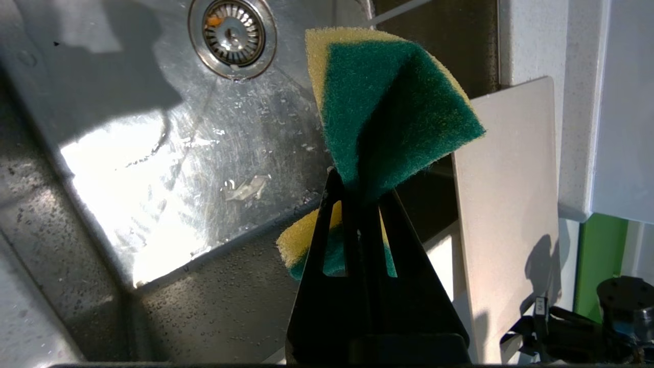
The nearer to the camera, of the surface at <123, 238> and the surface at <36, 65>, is the surface at <36, 65>.
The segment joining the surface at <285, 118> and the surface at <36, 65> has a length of 0.277m.
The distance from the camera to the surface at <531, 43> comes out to 0.428m.
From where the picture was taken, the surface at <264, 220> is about 0.493m away.
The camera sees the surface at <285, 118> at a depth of 0.487m.
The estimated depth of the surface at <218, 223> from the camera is 0.454m.
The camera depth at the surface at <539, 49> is 0.447m.
